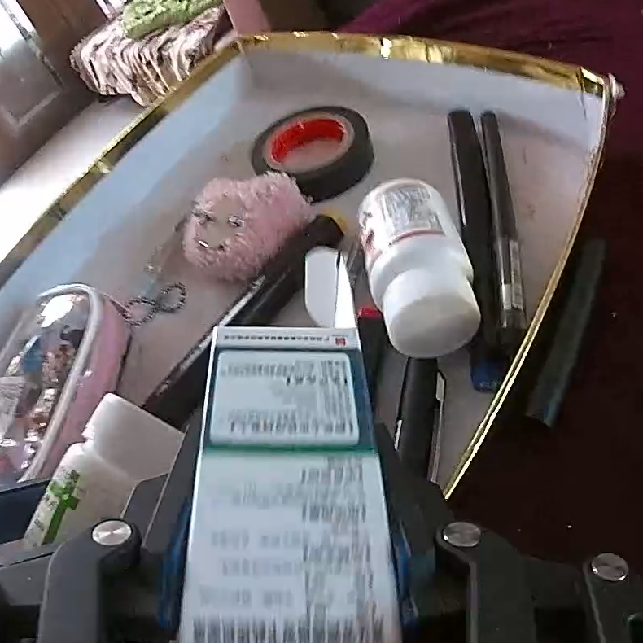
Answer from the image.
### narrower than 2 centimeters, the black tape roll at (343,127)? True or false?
False

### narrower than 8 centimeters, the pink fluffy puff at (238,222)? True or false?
True

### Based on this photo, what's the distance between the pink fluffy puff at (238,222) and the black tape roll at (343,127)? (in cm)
7.9 centimeters

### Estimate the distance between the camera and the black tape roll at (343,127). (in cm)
23.4 centimeters

